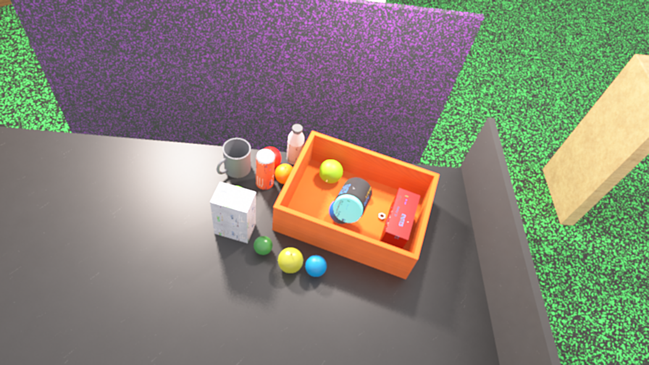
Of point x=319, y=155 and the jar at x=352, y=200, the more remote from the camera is point x=319, y=155.
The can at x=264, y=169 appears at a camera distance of 1.3 meters.
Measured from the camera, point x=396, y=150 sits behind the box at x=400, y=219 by 0.8 meters.
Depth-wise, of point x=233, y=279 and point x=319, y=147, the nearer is point x=233, y=279.
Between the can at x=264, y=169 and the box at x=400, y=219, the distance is 0.4 meters.
